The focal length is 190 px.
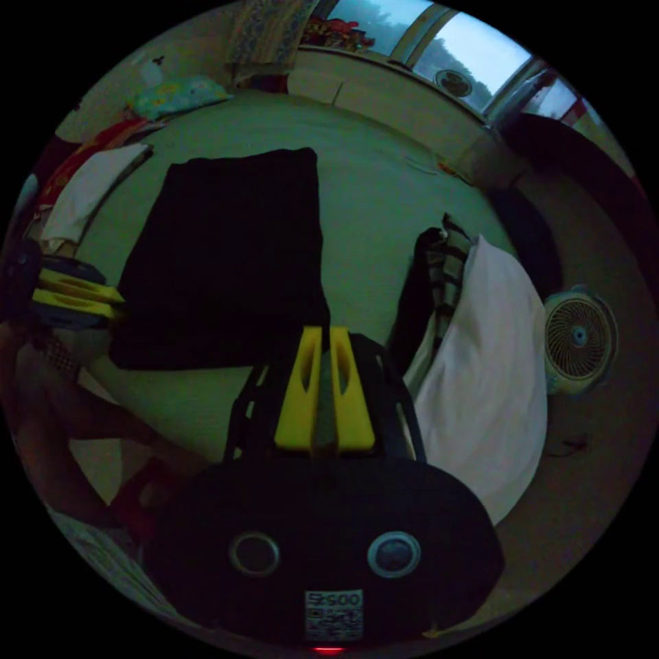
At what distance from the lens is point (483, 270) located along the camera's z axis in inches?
8.13

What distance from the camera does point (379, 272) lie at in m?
0.346

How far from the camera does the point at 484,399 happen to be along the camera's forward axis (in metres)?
0.178

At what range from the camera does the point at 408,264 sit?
1.223ft

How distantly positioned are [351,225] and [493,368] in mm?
356

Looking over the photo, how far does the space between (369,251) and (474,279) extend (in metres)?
0.207

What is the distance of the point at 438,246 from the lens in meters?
0.277

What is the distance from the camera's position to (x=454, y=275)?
0.232 m

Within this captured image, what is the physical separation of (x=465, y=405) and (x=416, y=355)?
0.302 feet

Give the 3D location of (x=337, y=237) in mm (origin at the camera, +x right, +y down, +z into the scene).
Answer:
(12, -185, 342)

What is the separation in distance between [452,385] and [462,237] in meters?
0.222

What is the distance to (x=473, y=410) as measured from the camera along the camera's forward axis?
0.574 feet

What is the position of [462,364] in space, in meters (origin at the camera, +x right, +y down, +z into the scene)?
(0.149, 0.034, 0.187)

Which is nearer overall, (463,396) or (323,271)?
(463,396)

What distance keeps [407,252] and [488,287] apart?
0.221 meters

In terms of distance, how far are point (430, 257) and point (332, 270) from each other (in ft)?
0.561

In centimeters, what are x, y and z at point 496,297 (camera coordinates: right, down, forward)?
(22.2, -5.0, 19.9)

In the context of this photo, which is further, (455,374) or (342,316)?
(342,316)

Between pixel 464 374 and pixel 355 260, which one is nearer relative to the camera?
pixel 464 374

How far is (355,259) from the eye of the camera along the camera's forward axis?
33.9 centimetres

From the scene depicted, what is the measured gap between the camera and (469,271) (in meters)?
0.211
